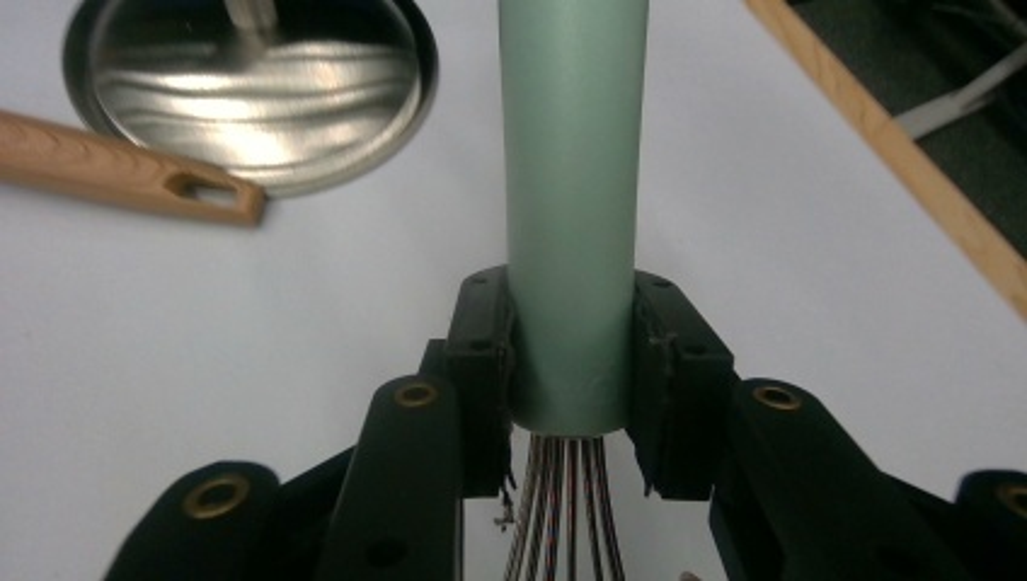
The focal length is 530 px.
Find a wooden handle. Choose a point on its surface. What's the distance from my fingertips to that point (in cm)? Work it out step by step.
Where the fingertips would meet: pixel (554, 320), depth ~ 11.2 cm
Wooden handle: pixel (119, 170), depth ~ 17.7 cm
Forward = object depth - fingertip depth = 17.7 - 11.2 = 6.5 cm
Right of the fingertips ~ -14.2 cm
Down from the fingertips ~ -4.7 cm
Distance = sqrt(forward**2 + right**2 + down**2) = sqrt(6.5**2 + (-14.2)**2 + (-4.7)**2) = 16.3 cm
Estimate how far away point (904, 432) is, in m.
0.219
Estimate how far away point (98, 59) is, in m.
0.209
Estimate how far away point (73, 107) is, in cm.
20.2
